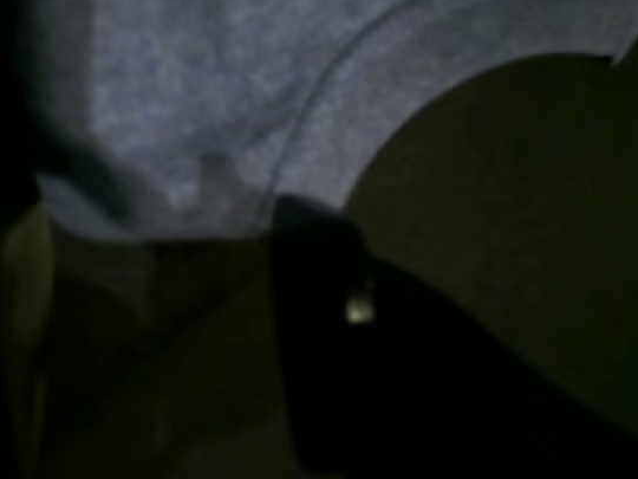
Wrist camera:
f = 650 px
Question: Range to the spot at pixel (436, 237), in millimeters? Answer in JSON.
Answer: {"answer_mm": 196}

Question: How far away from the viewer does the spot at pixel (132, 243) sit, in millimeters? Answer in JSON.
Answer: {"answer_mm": 134}

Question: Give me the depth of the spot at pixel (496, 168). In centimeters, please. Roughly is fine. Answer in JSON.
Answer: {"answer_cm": 21}

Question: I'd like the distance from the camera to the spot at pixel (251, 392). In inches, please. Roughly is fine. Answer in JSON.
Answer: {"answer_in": 6}

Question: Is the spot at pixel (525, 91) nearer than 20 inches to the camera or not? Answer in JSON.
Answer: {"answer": true}

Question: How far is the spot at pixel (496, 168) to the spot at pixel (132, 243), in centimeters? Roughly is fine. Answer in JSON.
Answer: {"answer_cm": 12}

